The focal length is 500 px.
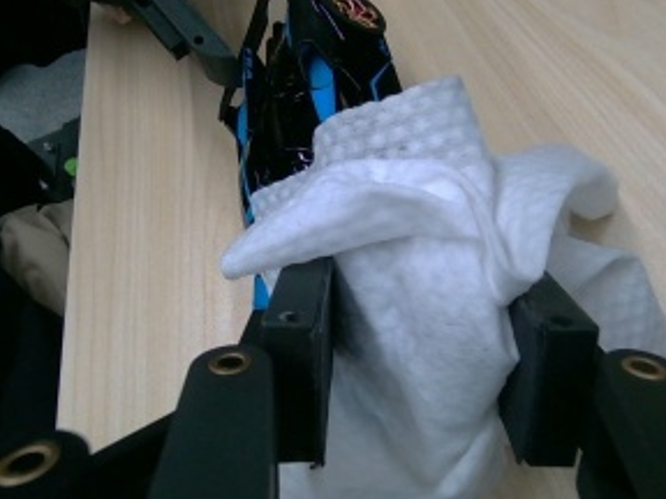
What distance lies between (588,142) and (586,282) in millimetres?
84

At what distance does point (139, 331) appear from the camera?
0.584 feet

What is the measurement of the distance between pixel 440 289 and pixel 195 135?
6.85 inches

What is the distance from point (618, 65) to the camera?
0.598 feet

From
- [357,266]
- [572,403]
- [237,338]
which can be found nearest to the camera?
[572,403]

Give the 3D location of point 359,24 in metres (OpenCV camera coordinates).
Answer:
(0.008, -0.068, 0.150)

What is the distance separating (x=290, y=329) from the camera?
0.072m

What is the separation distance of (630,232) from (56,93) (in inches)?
70.27

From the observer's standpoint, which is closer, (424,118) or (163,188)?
(424,118)

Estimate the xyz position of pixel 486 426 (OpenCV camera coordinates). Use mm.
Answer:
(27, 31, 86)

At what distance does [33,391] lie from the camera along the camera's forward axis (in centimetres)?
27.3

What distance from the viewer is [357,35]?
149 mm

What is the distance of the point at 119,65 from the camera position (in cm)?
27.6

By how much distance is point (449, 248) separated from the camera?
8.5cm

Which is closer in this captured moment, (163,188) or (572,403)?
(572,403)

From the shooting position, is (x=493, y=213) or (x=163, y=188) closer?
(x=493, y=213)

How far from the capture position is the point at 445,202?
0.281 feet

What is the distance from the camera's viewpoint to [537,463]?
7.6 cm

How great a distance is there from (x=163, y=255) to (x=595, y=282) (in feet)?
0.490

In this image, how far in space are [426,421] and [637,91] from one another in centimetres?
15.5

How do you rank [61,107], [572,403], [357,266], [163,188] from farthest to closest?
[61,107]
[163,188]
[357,266]
[572,403]

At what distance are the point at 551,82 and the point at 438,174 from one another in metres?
0.127

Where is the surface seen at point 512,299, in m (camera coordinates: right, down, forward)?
(0.029, 0.008, 0.081)
